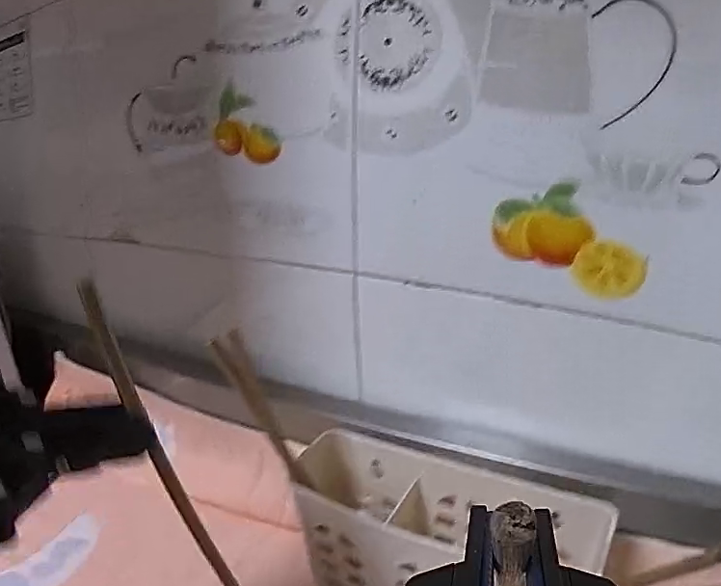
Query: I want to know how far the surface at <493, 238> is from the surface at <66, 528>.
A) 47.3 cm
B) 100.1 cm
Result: A) 47.3 cm
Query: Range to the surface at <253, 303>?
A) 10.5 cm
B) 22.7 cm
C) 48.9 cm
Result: C) 48.9 cm
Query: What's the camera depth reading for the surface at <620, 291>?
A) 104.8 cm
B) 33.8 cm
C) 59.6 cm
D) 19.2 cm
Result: B) 33.8 cm
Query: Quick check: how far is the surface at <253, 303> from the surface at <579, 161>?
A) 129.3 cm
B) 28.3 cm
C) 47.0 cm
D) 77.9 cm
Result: B) 28.3 cm
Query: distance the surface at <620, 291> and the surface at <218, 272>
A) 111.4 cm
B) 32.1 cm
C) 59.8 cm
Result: B) 32.1 cm
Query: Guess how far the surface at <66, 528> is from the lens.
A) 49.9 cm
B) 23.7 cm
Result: A) 49.9 cm
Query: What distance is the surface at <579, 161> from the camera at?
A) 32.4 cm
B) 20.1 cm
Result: A) 32.4 cm
